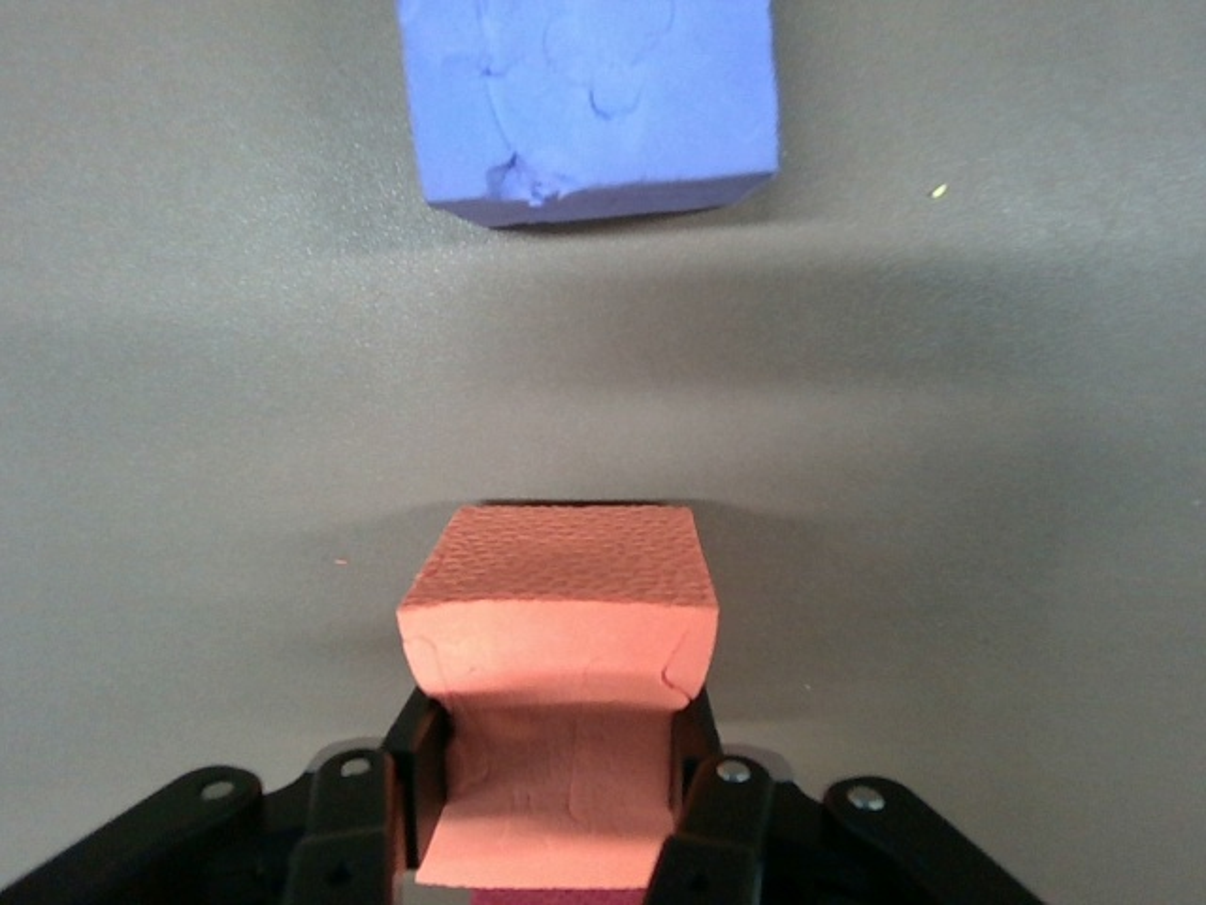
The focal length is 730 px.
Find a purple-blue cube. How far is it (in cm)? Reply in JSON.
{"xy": [588, 106], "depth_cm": 12.1}
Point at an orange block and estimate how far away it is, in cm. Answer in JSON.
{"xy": [560, 604], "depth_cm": 13.4}
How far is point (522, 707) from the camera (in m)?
0.140
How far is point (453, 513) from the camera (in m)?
0.198
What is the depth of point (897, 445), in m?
0.191
